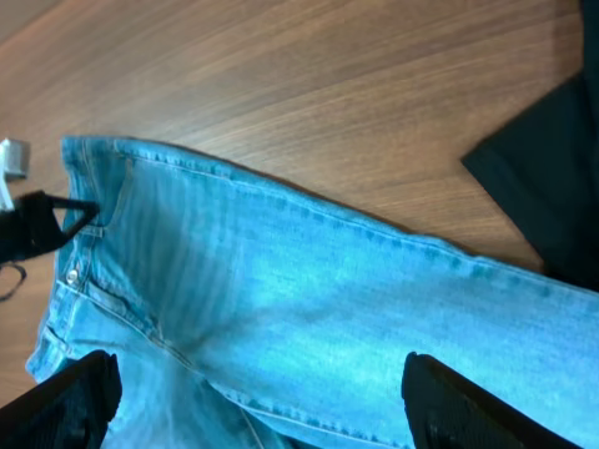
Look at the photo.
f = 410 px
Q: What's the depth of the spot at pixel (31, 402) in this frame?
1: 0.062 m
2: 0.101 m
A: 1
Q: What's the front-to-back distance from the spot at pixel (0, 251) to the spot at pixel (132, 191), relative to the camera?
1: 0.094 m
2: 0.061 m
A: 1
Q: distance camera the spot at pixel (387, 263)
1: 0.787 m
2: 1.709 m
3: 0.362 m
A: 3
Q: Between the spot at pixel (553, 422) and the spot at pixel (346, 419), which is at greater depth?
1: the spot at pixel (553, 422)
2: the spot at pixel (346, 419)
A: 2
Q: distance from the spot at pixel (346, 419) to the spot at pixel (132, 191)?
1: 0.685 m
2: 0.334 m
3: 0.981 m
4: 0.479 m
A: 2
Q: distance from camera to the spot at pixel (488, 372)?
1: 0.338 m
2: 0.093 m
3: 0.049 m
4: 0.178 m
A: 1
